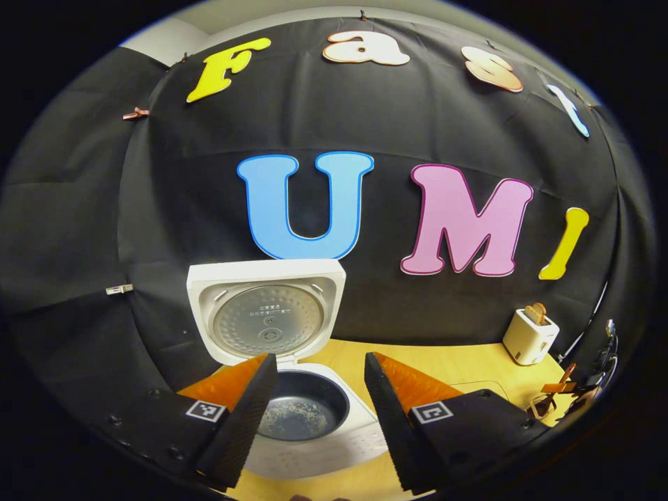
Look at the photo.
Which sits further from the lens, the point at <220, 399> or the point at <131, 240>? Answer in a sentence. I'd go with the point at <131, 240>.
How long would a straight line from the point at <265, 188> to the point at <291, 378> be? Tell me briefly. Somewhere around 49.3 cm.
How far back from the lens is the point at <291, 378>? Answer in a sentence. The camera is 36.9 cm from the point at <291, 378>.
How far does the camera sit from the point at <376, 299>? Answer in a sentence. It's roughly 58.6 cm from the lens.
How far does the camera sit from the point at <433, 353>? Tell me briefly. Depth: 62.7 cm.
Now find how far the point at <376, 299> is from the point at <157, 212>. Tell me briefly. About 77.3 cm apart.
